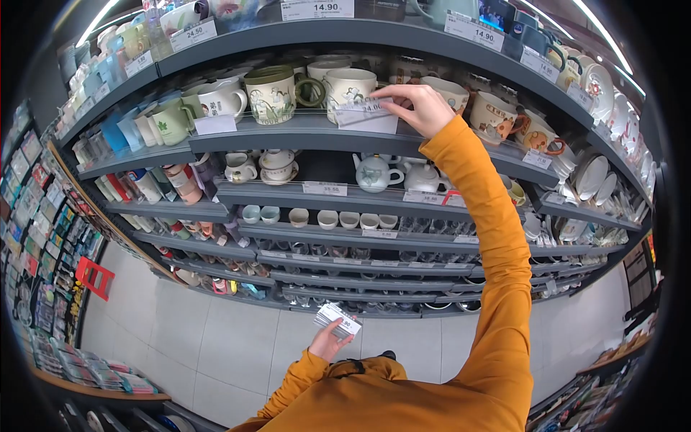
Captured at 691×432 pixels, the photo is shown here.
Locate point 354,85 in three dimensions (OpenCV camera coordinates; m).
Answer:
(0.033, -0.214, 0.301)

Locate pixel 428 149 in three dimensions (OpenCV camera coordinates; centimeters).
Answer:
(13.7, -10.2, 28.6)

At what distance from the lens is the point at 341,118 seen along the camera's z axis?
0.343 m

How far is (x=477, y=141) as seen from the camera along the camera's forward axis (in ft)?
0.807

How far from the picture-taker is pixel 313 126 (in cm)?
38.0

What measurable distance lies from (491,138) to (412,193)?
22.2cm

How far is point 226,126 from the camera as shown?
365mm

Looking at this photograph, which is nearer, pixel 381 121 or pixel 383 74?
pixel 381 121

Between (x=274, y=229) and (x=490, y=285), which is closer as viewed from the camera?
(x=490, y=285)

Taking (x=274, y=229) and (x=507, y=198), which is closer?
(x=507, y=198)

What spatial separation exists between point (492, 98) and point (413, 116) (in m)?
0.240

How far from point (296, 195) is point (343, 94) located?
0.270 m

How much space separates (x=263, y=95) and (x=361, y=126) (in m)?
0.181

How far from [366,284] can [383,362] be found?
435 mm

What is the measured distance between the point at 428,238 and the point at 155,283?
2340 millimetres

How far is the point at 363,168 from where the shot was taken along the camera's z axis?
0.477m

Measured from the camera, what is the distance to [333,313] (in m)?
0.488

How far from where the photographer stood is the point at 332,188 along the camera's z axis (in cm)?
49.4

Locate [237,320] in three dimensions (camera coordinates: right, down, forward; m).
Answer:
(-0.701, 0.731, 1.397)

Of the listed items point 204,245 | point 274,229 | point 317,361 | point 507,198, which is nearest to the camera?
point 507,198

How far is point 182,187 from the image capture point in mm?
609

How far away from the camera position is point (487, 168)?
24.4cm

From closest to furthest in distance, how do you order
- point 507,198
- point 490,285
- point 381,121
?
point 507,198 < point 490,285 < point 381,121
